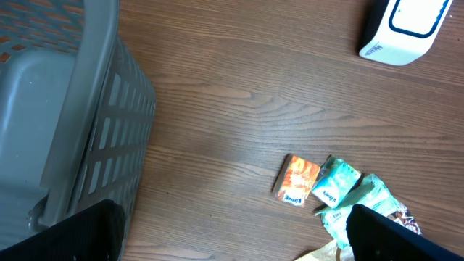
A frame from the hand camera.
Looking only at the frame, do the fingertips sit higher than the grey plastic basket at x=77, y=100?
no

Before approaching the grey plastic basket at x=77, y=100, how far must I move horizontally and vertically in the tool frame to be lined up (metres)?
0.076 to the left; 0.035 up

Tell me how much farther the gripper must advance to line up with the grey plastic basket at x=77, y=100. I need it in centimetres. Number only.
3.9

